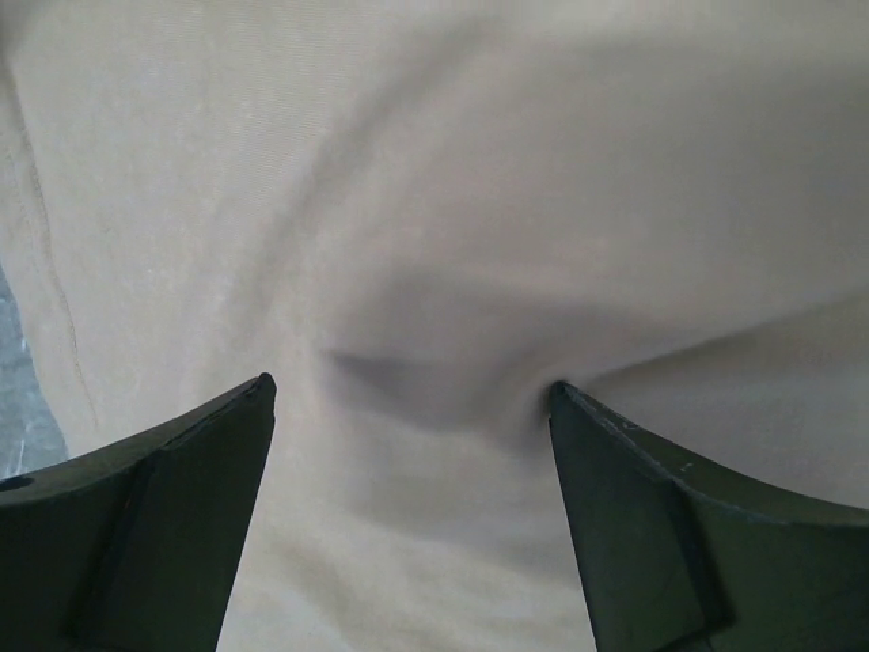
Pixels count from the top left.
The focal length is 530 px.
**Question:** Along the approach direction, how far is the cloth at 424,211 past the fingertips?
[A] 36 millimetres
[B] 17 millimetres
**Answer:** [A]

